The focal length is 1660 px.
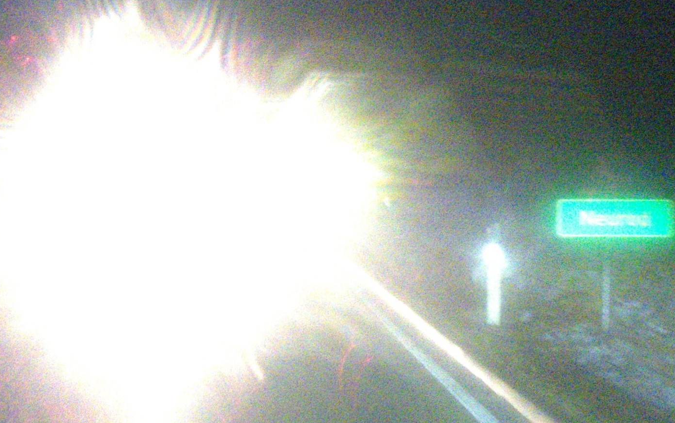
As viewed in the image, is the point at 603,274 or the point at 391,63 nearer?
the point at 603,274

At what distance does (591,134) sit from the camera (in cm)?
1563

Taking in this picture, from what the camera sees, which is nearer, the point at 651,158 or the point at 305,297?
the point at 651,158

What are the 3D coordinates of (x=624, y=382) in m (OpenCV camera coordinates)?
(2.66, 1.57, 15.50)

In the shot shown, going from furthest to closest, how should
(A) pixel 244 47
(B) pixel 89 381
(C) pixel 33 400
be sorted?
(A) pixel 244 47 → (B) pixel 89 381 → (C) pixel 33 400

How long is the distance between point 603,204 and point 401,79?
51028 mm

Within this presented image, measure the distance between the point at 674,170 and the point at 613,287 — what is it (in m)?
1.22

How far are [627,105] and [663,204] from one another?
0.98 m

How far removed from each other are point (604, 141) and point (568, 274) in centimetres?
128

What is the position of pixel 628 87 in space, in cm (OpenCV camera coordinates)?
(271, -115, 1558)

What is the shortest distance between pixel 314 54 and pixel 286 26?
1.56 m

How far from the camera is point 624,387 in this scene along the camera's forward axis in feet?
50.7

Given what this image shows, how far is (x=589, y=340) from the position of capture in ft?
51.1

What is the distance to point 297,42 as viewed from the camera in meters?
66.2

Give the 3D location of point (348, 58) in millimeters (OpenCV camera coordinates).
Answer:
(440, -6043, 66305)

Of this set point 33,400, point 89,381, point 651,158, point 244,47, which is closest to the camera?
point 33,400

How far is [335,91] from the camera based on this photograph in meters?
66.3

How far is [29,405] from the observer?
11.7 meters

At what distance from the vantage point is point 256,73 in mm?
66342

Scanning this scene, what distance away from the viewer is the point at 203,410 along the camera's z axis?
1164 cm

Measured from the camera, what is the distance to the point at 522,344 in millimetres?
15228

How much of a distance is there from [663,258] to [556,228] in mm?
1030
